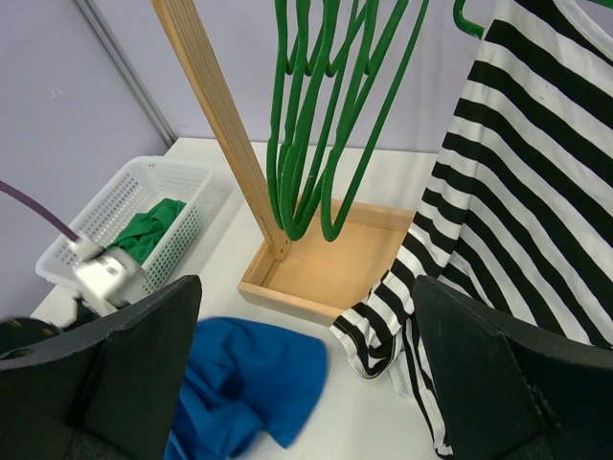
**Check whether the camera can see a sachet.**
No

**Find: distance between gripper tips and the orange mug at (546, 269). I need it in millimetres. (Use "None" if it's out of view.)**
None

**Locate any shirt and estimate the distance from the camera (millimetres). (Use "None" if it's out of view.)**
(536, 162), 374 millimetres

